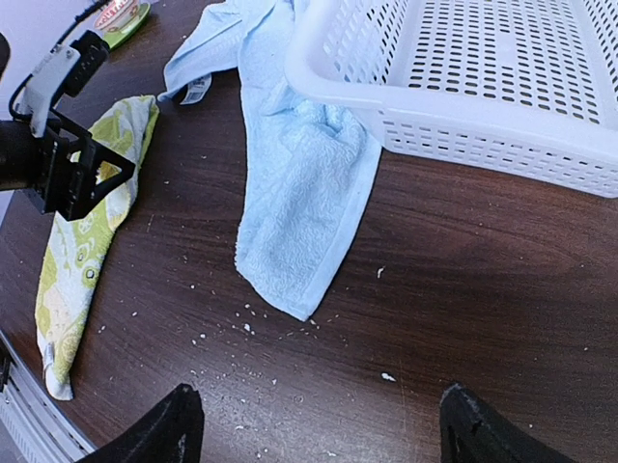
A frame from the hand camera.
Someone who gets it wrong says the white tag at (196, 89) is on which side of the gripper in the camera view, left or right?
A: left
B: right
B
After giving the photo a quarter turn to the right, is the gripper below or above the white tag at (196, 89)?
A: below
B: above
A
